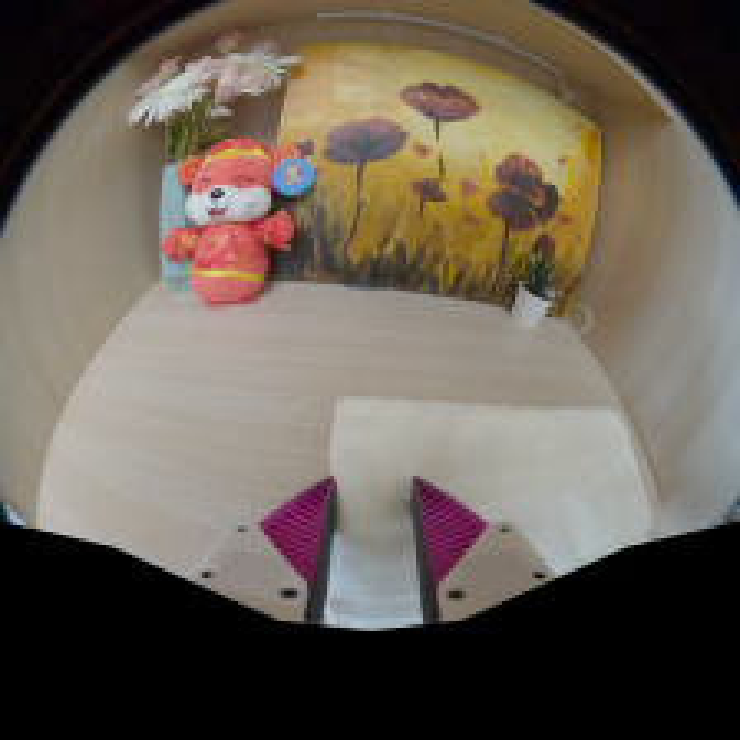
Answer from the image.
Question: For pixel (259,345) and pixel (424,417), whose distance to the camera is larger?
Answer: pixel (259,345)

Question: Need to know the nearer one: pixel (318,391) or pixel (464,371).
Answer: pixel (318,391)

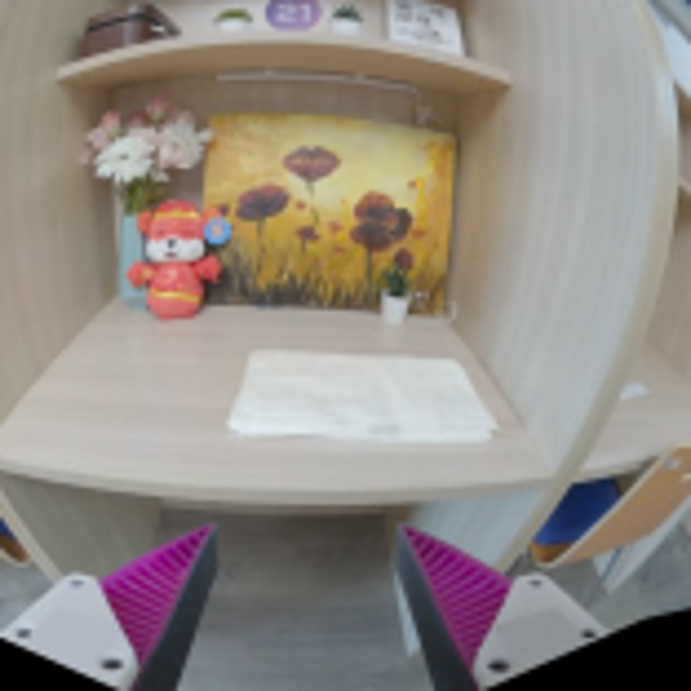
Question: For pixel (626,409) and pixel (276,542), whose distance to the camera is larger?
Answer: pixel (276,542)

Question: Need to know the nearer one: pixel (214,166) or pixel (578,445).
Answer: pixel (578,445)

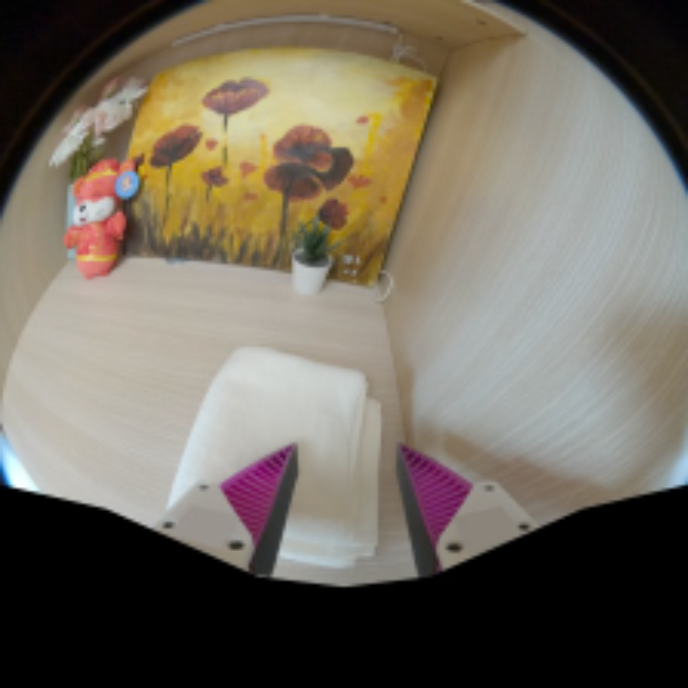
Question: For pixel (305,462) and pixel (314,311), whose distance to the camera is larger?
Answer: pixel (314,311)

